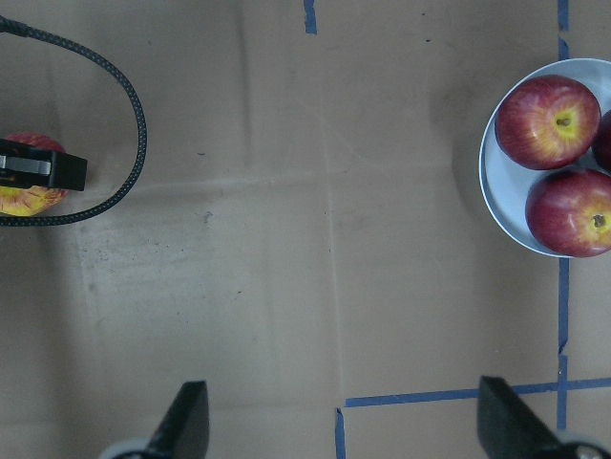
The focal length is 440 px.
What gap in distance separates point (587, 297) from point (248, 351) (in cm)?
34.7

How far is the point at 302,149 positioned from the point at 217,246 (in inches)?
4.95

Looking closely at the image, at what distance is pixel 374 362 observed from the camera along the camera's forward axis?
45.6 centimetres

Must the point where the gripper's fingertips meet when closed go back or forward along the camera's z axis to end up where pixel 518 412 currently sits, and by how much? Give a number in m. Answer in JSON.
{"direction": "back", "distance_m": 0.041}

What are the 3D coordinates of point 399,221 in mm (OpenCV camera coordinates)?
(90, -8, 434)

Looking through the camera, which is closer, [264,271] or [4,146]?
[4,146]

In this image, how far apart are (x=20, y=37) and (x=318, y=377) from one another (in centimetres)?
43.4

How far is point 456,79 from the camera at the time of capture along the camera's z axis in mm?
415

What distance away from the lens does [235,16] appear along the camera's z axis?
0.41 meters

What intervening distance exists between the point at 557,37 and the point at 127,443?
58.6 cm

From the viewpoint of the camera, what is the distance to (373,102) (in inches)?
16.45

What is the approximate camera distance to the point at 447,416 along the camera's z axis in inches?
18.28

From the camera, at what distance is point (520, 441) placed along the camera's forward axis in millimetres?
114

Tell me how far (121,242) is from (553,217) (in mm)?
397

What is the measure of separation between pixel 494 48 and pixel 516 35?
23 millimetres

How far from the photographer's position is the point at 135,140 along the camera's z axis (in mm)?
422

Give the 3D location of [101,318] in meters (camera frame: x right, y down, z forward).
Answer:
(-0.208, 0.090, 0.448)

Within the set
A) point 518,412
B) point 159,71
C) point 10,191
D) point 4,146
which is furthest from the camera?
point 159,71

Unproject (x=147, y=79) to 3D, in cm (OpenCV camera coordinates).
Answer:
(-14.9, -14.0, 41.5)

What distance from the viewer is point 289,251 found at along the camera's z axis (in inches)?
17.27

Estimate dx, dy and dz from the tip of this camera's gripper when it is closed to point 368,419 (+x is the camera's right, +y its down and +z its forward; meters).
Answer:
(0.052, 0.141, 0.305)

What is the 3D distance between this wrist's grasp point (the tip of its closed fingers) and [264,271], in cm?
28.7

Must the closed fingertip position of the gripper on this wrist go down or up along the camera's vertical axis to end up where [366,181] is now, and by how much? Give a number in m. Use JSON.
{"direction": "up", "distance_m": 0.104}

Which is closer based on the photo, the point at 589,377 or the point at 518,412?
the point at 518,412

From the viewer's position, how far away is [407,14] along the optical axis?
0.41 m

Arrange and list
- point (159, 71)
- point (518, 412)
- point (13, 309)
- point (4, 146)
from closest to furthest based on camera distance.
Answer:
point (518, 412), point (4, 146), point (159, 71), point (13, 309)

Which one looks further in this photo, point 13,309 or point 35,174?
point 13,309
